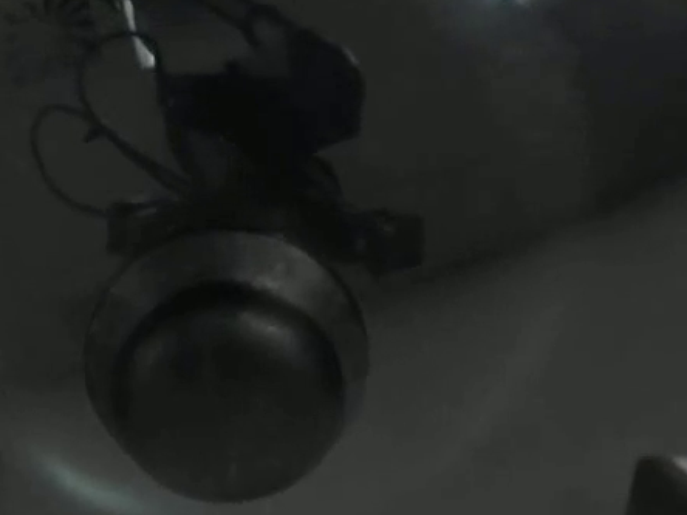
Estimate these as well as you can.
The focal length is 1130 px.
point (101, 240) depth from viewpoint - 0.360 metres
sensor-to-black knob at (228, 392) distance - 0.221 metres
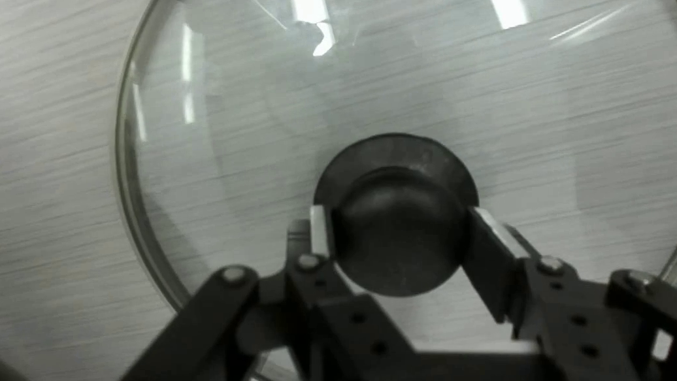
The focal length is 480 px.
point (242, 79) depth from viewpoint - 0.211 metres
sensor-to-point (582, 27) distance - 0.193 metres
